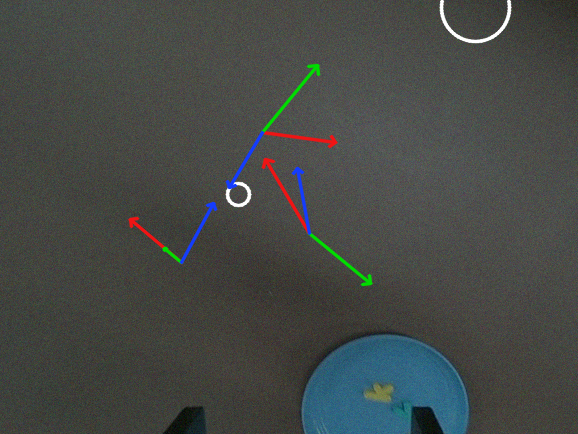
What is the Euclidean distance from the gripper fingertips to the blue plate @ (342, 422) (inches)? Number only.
15
